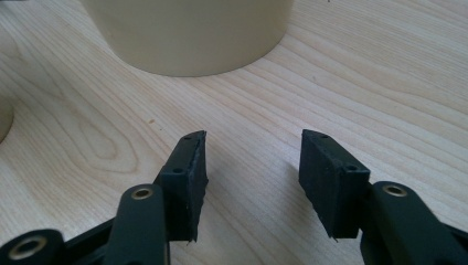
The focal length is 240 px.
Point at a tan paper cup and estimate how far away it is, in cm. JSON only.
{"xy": [179, 38], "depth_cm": 11.9}
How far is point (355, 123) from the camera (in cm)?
12.5
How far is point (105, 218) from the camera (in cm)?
10.1
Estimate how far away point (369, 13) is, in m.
0.176
